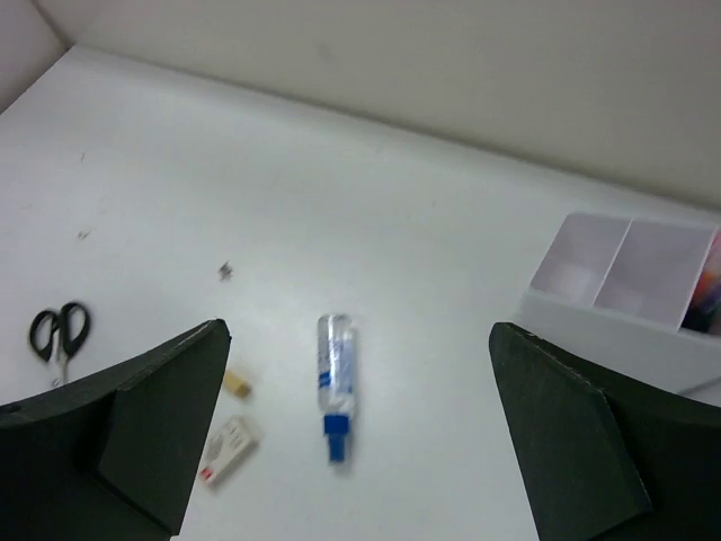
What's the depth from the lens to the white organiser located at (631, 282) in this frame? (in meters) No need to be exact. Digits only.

0.40

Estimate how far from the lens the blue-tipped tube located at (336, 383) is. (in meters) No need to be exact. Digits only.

0.38

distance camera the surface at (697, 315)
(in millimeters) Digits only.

329

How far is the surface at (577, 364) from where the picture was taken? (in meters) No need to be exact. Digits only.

0.10

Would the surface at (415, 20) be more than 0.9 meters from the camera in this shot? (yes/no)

No.

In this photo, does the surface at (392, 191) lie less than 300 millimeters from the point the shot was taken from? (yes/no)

No.

